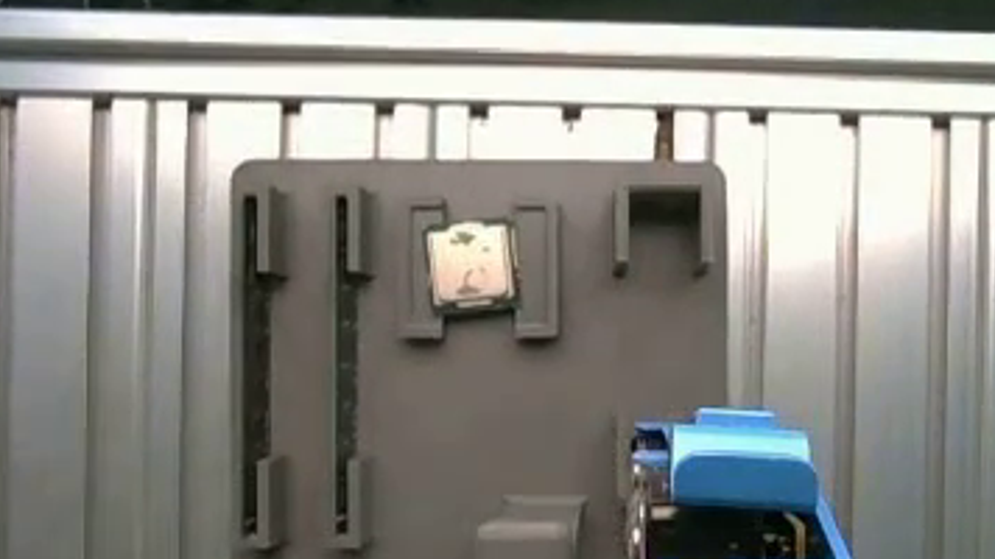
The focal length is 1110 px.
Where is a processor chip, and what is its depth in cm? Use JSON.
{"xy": [473, 275], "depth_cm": 45.2}
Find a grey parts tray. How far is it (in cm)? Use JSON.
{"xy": [462, 334], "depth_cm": 46.2}
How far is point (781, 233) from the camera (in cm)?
47.9
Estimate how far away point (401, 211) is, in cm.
45.8
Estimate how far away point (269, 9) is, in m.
1.314
